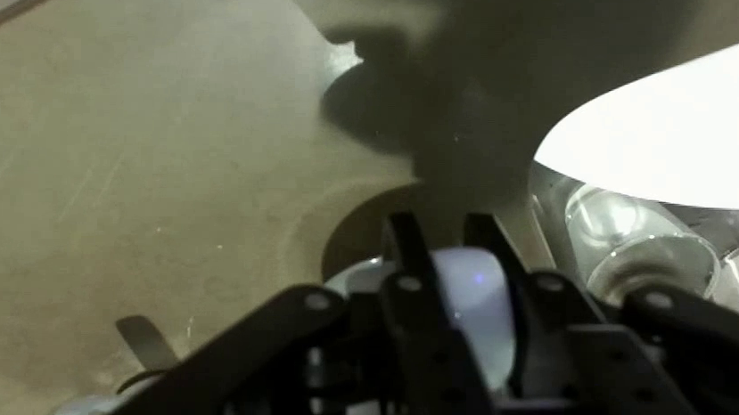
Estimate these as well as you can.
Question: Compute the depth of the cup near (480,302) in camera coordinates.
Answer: 139 mm

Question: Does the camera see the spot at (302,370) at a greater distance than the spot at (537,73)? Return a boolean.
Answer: false

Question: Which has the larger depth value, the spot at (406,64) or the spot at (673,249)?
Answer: the spot at (673,249)

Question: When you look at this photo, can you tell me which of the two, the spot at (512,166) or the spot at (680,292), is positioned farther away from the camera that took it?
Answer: the spot at (512,166)

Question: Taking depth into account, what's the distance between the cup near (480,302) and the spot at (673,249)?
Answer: 297 mm

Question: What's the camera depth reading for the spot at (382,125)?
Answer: 207 mm

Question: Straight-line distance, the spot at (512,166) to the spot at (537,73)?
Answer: 33 mm

